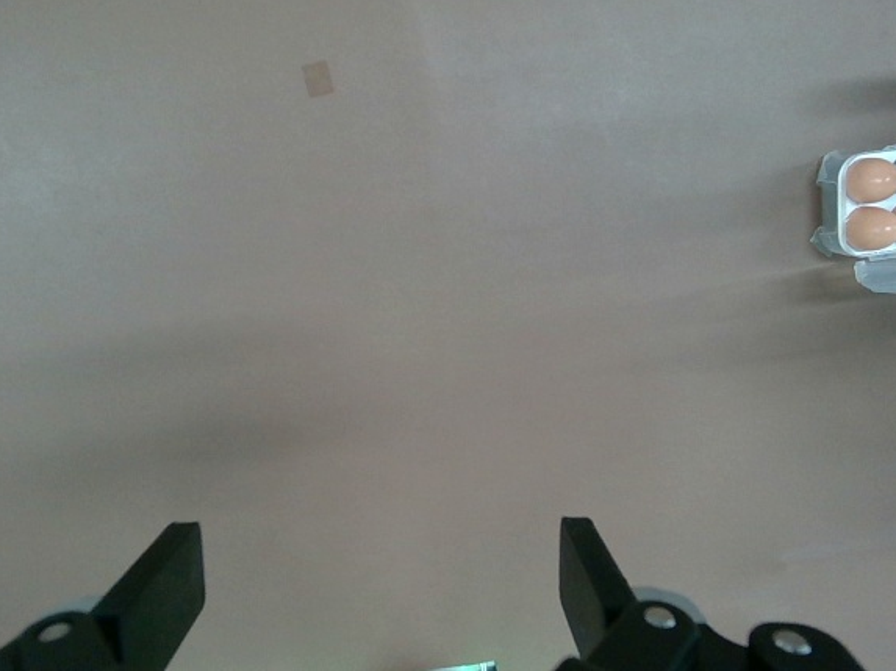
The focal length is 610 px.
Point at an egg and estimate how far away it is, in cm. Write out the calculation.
Position in the image: (871, 179)
Edges: (874, 158), (874, 200)
Span in the image = 200 - 158 = 42 px
Actual span ≈ 3.9 cm
Depth = focal length * actual span / span in the image = 610 * 3.9 / 42 = 56.6 cm
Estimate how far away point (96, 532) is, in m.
0.62
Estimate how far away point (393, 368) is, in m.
0.61
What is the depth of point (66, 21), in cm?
53.8
